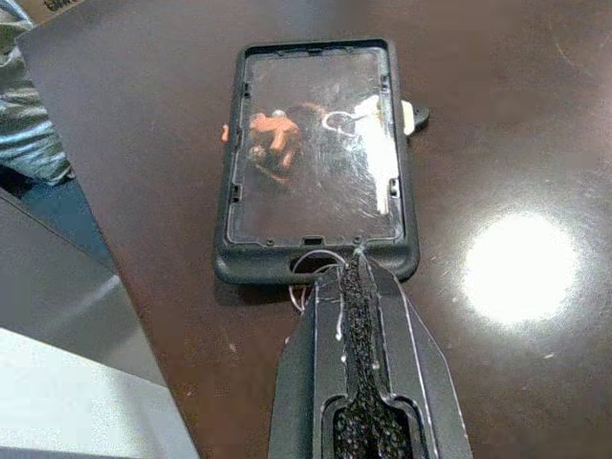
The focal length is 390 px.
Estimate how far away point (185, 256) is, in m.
0.142
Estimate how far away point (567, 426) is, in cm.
9.4
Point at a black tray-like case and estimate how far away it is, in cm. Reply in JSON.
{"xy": [251, 255], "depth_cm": 12.7}
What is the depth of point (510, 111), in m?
0.145
